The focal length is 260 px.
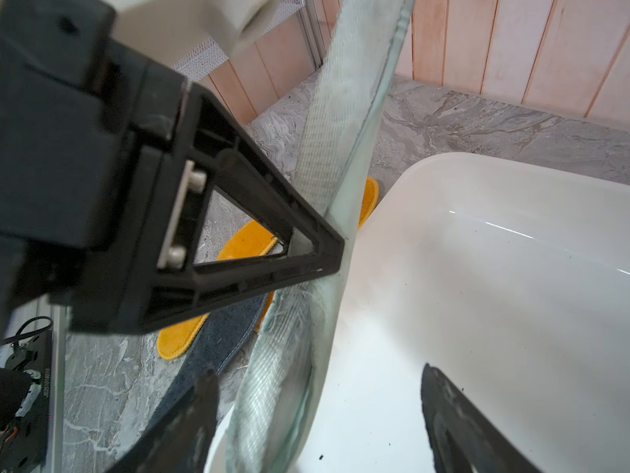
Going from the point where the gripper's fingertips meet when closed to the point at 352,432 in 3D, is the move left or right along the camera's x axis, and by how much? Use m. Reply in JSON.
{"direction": "right", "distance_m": 0.028}

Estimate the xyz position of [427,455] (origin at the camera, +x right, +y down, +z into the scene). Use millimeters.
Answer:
(84, 153, 197)

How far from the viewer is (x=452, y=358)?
222mm

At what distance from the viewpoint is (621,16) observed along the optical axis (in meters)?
0.27

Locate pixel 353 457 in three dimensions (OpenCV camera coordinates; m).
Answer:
(0.031, 0.165, 0.212)

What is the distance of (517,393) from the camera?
19.8cm

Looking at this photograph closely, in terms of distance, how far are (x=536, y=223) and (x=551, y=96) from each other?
232 mm

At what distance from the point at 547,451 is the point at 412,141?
35.3 cm

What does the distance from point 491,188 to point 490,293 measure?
98mm

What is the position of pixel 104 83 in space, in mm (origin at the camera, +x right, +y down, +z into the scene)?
(-49, -33, 62)

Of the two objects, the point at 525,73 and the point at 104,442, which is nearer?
the point at 104,442

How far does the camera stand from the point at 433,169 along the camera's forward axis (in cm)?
26.4

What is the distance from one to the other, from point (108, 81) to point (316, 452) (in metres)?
0.26

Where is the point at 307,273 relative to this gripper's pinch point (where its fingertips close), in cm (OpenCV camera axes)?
(-0.7, -3.6, 0.9)

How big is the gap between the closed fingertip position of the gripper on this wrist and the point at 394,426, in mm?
161

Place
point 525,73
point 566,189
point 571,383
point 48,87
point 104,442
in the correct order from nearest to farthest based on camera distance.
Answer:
point 48,87
point 571,383
point 566,189
point 104,442
point 525,73

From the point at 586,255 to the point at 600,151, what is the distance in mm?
143

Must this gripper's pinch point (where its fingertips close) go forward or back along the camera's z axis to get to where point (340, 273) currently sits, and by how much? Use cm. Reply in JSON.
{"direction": "forward", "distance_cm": 2.4}

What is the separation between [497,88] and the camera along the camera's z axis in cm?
41.0

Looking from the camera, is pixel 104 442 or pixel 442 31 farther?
pixel 442 31

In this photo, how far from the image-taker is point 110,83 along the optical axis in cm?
6.3

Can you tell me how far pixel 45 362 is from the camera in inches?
15.66

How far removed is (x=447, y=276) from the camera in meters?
0.26

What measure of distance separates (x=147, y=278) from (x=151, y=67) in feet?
0.16

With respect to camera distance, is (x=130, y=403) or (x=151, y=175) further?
(x=130, y=403)

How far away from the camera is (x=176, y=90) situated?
0.223 feet

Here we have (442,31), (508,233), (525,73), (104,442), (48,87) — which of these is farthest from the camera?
(442,31)
